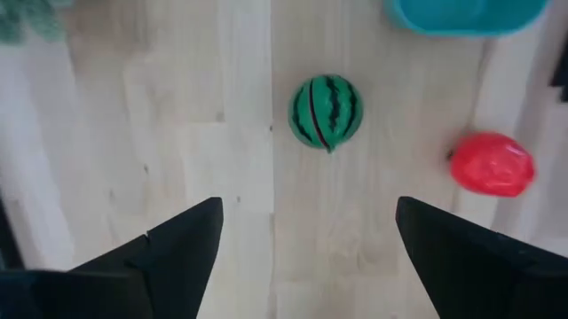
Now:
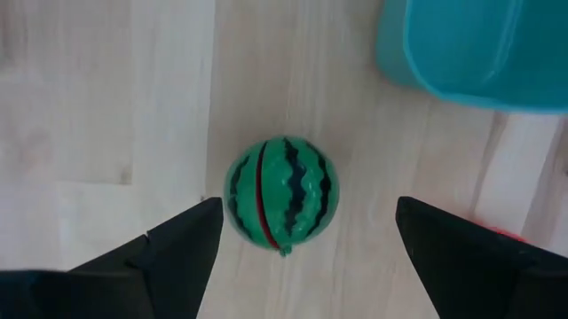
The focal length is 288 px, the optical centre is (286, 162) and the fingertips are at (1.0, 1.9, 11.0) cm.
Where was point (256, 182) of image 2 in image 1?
[310, 101]
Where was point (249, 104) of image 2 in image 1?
[298, 55]
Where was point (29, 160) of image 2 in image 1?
[159, 111]
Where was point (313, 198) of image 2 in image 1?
[346, 110]
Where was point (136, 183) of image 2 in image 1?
[227, 120]
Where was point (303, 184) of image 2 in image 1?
[339, 100]
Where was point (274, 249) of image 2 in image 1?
[323, 147]
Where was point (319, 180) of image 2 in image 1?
[348, 97]
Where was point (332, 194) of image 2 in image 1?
[358, 106]
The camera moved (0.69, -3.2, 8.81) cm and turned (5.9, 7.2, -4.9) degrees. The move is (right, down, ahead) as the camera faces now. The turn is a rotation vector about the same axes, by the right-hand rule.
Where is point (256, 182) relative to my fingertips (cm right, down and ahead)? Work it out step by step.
In image 1: (310, 101)
Lens distortion: small
With the camera's turn undone = (310, 101) rotated by (-5.9, -7.2, 4.9) degrees = (277, 132)
Shift in y = 132 - 182 = -50 px
Pixels from centre = 132 - 162 = -30 px
Depth = (focal length * move down - pixels from centre * move ahead) / shift = (288 * (-3.2) - (-30) * 8.81) / (-50) = (-921.6 - (-264.3)) / (-50) = -657.3 / (-50) = 13.1 cm
Right of the camera = (x - centre x) * depth / focal length = (256 - 286) * 13.1 / 288 = -1.4 cm
Down from the camera = (y - centre y) * depth / focal length = (182 - 162) * 13.1 / 288 = 0.9 cm
From the fingertips = (right, down, depth) - fingertips = (-1.4, 0.9, 13.1) - (1.0, 1.9, 11.0) = (-2.4, -1.0, 2.1) cm
Between the fingers? no
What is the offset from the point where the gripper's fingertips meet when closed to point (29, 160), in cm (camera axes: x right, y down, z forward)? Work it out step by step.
In image 1: (159, 111)
Lens distortion: small
With the camera's turn undone = (159, 111) rotated by (-5.9, -7.2, 4.9) degrees = (119, 126)
Shift in x = 119 - 29 = 90 px
Pixels from centre = 119 - 286 = -167 px
Depth = (focal length * move right - pixels from centre * move ahead) / shift = (288 * 0.69 - (-167) * 8.81) / 90 = (198.72 - (-1471.27)) / 90 = 1669.99 / 90 = 18.6 cm
Right of the camera ≈ -16.8 cm
Down from the camera ≈ -0.1 cm
From the fingertips = (right, down, depth) - fingertips = (-16.8, -0.1, 18.6) - (1.0, 1.9, 11.0) = (-17.8, -2.0, 7.6) cm
Between the fingers? no
